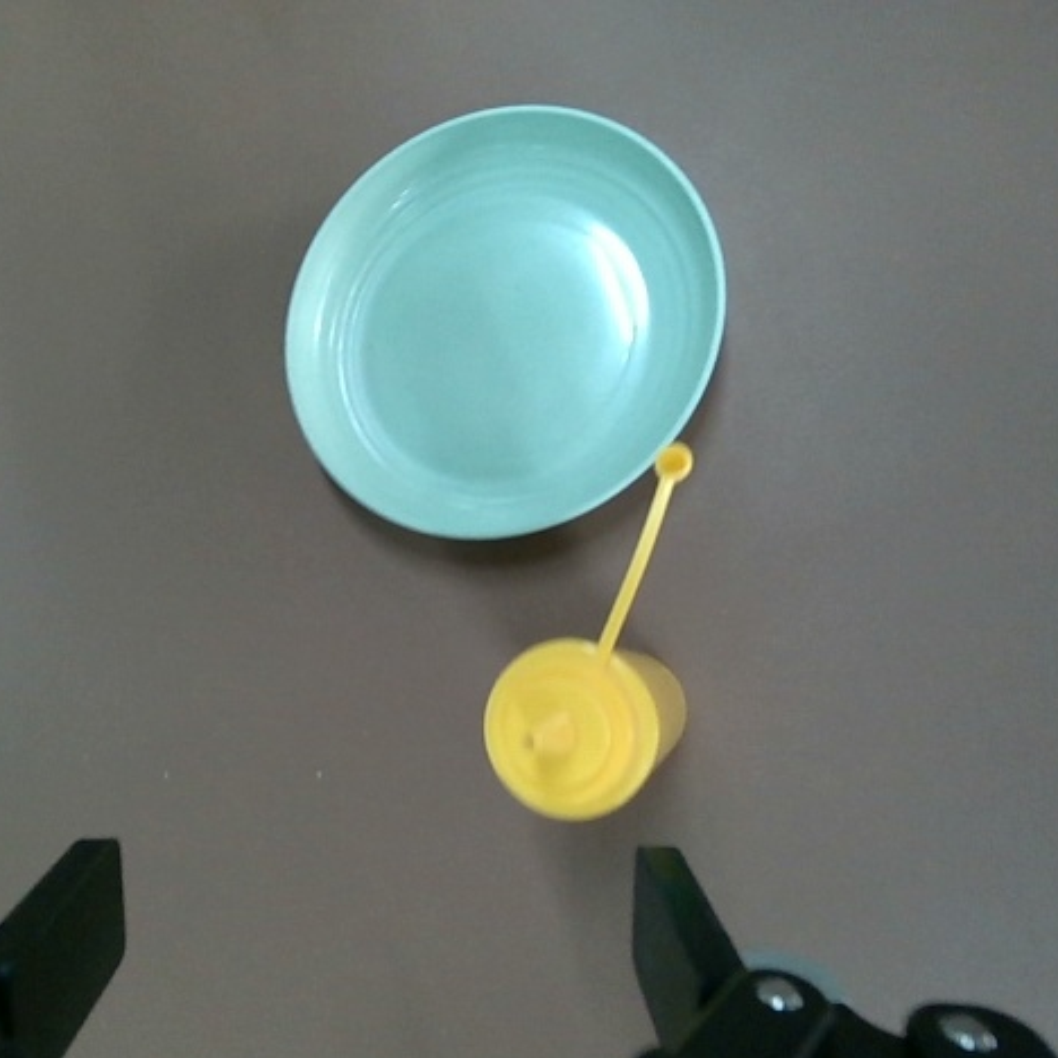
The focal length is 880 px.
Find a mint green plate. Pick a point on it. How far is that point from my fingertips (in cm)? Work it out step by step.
Where the fingertips would meet: pixel (386, 865), depth ≈ 16.4 cm
Mint green plate: pixel (507, 315), depth ≈ 40.3 cm
Forward = object depth - fingertip depth = 40.3 - 16.4 = 23.9 cm
Right of the fingertips ≈ 4.0 cm
Down from the fingertips ≈ -16.6 cm
Distance = √(forward² + right² + down²) = √(23.9² + 4.0² + (-16.6)²) = 29.4 cm
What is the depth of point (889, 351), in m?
0.355
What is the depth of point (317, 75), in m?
0.464
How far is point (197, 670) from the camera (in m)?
0.431
